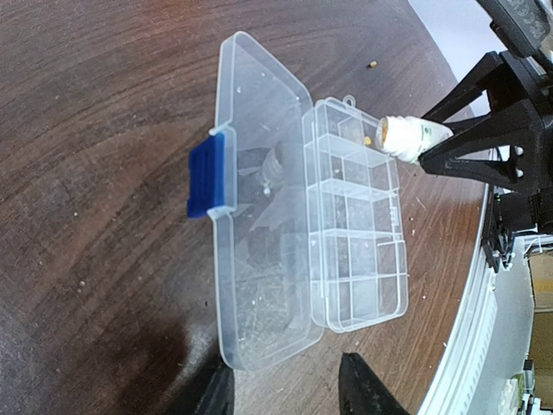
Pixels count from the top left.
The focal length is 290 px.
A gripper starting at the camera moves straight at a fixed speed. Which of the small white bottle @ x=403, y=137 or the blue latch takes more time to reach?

the small white bottle

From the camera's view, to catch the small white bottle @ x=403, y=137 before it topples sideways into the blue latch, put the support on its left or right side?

left

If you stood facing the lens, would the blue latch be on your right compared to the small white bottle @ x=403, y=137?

yes

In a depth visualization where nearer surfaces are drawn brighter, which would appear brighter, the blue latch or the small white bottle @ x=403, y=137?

the blue latch

